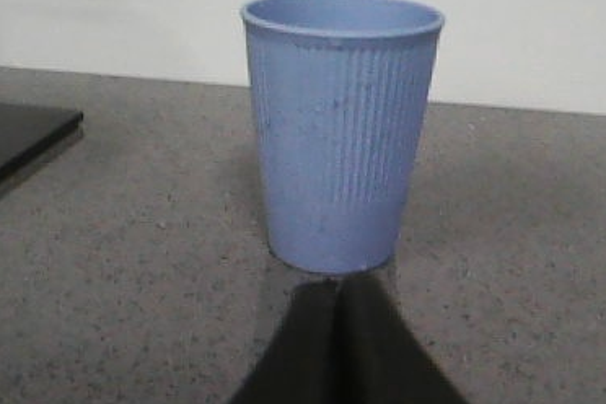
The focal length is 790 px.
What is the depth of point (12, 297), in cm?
30.8
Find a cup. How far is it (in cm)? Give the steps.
Position in the image: (339, 132)
Opposite edges: (256, 136), (419, 136)
Apparent span = 419 - 256 = 163 px
Real span ≈ 6.6 cm
Distance = focal length · real span / apparent span = 790 · 6.6 / 163 = 32.0 cm
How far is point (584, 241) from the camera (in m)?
0.38
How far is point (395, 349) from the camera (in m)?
0.09
